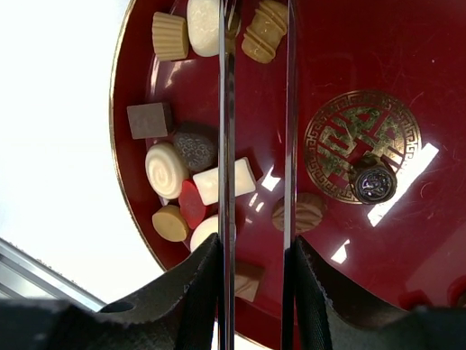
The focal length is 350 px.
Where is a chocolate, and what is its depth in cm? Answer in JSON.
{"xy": [150, 119], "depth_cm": 21.3}
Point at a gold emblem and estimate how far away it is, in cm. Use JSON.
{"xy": [360, 122], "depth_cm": 20.9}
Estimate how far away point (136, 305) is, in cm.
7.5
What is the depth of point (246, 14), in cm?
19.7
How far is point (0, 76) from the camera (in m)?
0.241
